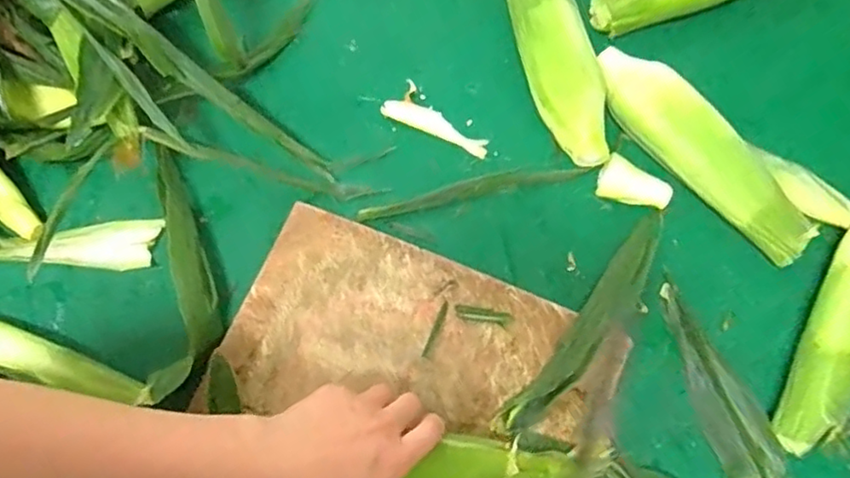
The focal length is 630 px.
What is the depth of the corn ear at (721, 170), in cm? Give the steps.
Edge pixels: (601, 51), (803, 252)
True size: about 24.0 cm
Size in the image = sqrt((803 - 601)^2 + (252 - 51)^2) = 285 px
Distance from the camera = focal length * true size / size in the image = 630 * 24.0 / 285 = 53.1 cm
